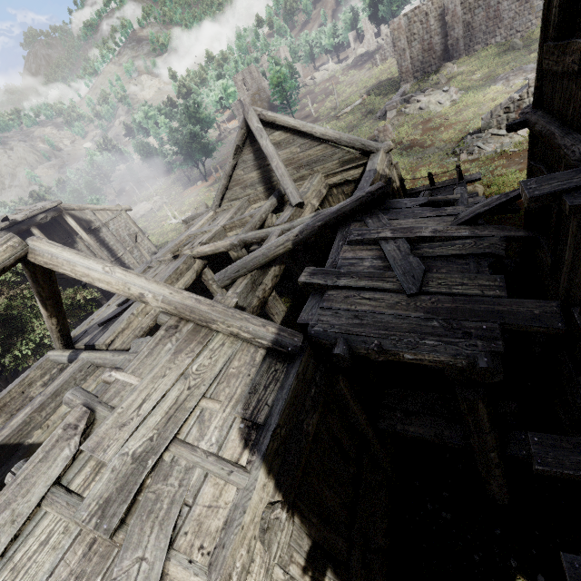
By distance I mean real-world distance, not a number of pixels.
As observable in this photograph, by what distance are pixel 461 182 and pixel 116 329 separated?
14547mm

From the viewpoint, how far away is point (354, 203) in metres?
7.18

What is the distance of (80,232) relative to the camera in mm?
21891

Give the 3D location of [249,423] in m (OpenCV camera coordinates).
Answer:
(-0.54, 1.75, 3.81)

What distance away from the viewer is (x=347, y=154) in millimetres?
11148

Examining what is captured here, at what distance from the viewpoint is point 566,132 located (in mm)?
3553

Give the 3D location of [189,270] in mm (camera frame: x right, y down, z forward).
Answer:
(-3740, -721, 10734)

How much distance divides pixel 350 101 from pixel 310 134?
35.5 metres

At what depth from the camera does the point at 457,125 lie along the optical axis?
21188 millimetres

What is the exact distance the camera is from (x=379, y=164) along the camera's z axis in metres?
10.1

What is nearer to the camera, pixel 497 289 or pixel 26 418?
pixel 497 289

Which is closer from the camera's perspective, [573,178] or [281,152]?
[573,178]

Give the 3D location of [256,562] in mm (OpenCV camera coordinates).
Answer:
(-361, 2885, 3082)

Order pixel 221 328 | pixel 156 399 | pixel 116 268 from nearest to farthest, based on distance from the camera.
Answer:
1. pixel 156 399
2. pixel 221 328
3. pixel 116 268

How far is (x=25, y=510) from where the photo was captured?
2.95 metres

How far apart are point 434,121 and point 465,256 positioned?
903 inches

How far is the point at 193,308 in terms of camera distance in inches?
182

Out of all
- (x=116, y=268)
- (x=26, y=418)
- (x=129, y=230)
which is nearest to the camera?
(x=116, y=268)

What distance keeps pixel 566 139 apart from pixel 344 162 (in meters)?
8.61

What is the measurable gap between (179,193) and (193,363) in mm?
64812

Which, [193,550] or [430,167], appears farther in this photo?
[430,167]

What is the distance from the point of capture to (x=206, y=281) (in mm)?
11609

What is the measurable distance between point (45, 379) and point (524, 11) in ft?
145
